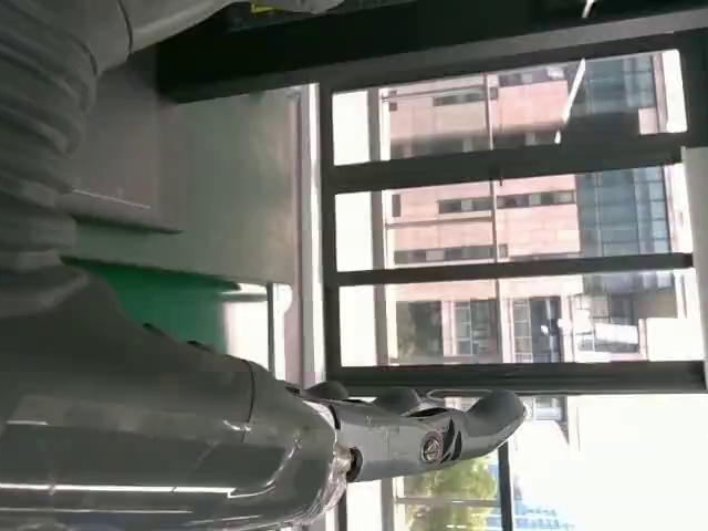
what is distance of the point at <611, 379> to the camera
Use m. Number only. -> 2.437
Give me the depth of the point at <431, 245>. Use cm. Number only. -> 291.9
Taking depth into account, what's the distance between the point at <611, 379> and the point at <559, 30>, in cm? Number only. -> 249.2
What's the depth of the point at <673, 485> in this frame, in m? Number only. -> 2.235
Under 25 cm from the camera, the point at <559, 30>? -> no
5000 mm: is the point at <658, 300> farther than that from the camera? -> no
